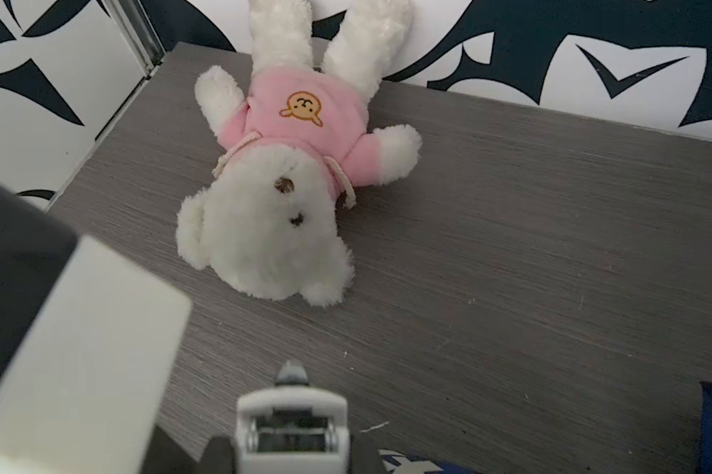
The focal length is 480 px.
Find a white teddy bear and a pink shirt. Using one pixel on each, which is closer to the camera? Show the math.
White teddy bear: pixel (256, 226), depth ≈ 37.1 cm
Pink shirt: pixel (304, 111), depth ≈ 43.0 cm
Comparison: 37.1 < 43.0
Closer to the camera: white teddy bear
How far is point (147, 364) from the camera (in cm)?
6.9
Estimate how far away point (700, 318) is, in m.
0.353
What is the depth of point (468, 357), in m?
0.373
